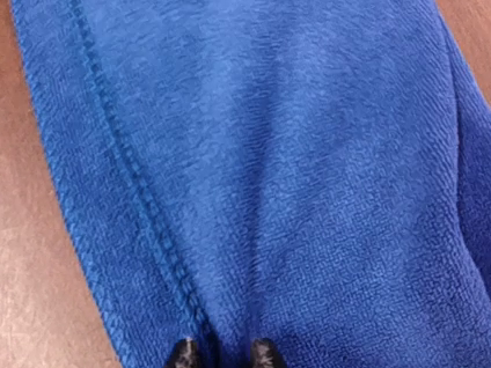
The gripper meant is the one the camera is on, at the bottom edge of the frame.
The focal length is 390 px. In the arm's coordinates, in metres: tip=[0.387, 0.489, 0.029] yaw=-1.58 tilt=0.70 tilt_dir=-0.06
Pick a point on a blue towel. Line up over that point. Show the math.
Blue towel: at (284, 162)
Going straight down, the gripper lands at: (224, 352)
Gap right in the image ≈ 0.019 m
Gap up in the image ≈ 0.053 m
Image right, in the arm's axes = (cos(yaw), sin(yaw)) = (cos(-1.58), sin(-1.58)) = (-0.009, -1.000)
Image up, in the arm's axes = (-sin(yaw), cos(yaw)) = (1.000, -0.009)
Move = gap right · image right + gap up · image up = 0.019 · (-0.009, -1.000) + 0.053 · (1.000, -0.009) = (0.053, -0.019) m
Target = tip + move = (0.387, 0.489) + (0.053, -0.019) = (0.440, 0.470) m
Length of the move = √(0.053² + (-0.019)²) = 0.056 m
Lined up to begin with (within 0.02 m)? 0.056 ≥ 0.02, so no
